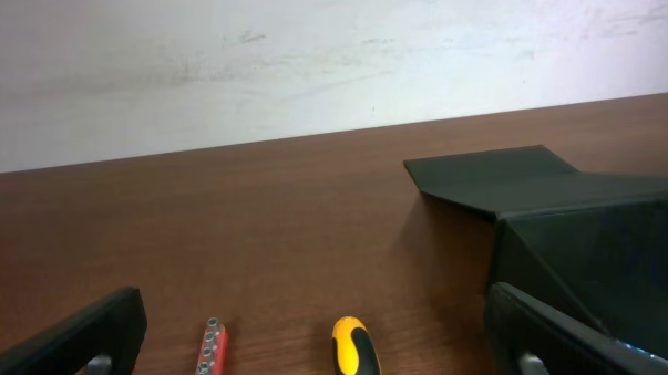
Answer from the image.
The up/down move of the end effector in its own frame that lines it up with the screwdriver at (x=353, y=347) is 13.6 centimeters down.
Moving straight along its axis, the tool tip reaches the level of the screwdriver at (x=353, y=347) after 9.4 centimeters.
The left/right gap between the gripper fingers and the screwdriver at (x=353, y=347) measures 2.5 centimeters right.
